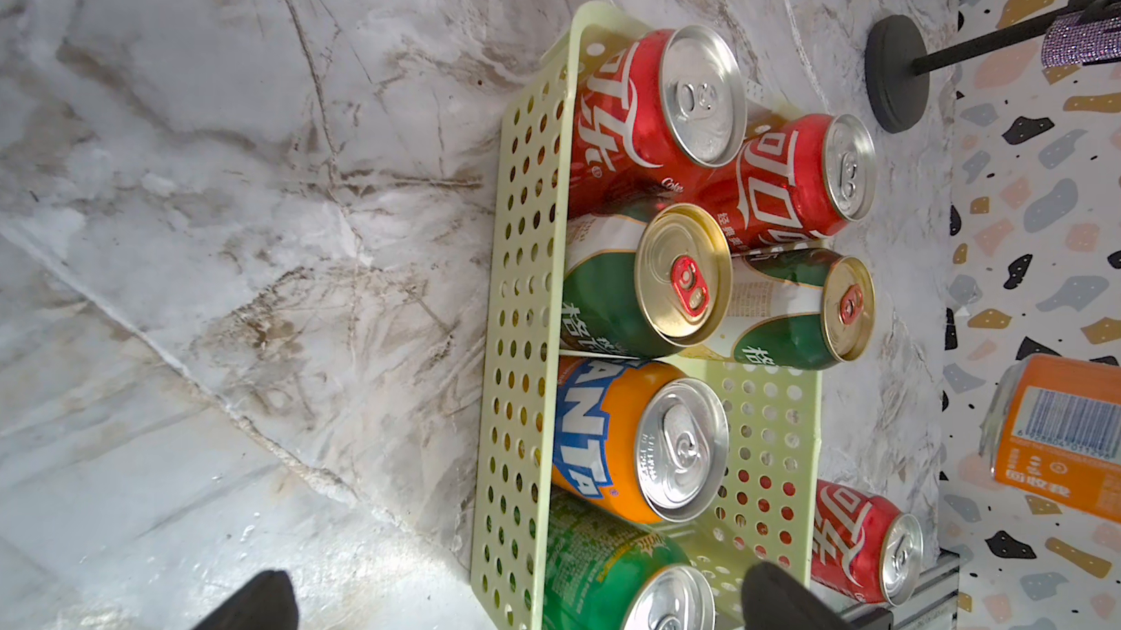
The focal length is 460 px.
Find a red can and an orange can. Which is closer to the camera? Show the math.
Red can: pixel (867, 547), depth ≈ 29.0 cm
Orange can: pixel (642, 421), depth ≈ 17.6 cm
Depths: 17.6 < 29.0
Closer: orange can
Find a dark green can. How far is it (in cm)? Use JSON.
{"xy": [628, 598], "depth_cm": 17.8}
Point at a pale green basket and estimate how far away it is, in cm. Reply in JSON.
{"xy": [756, 524], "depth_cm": 32.1}
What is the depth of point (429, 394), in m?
0.253
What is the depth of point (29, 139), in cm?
17.3
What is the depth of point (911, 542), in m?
0.302
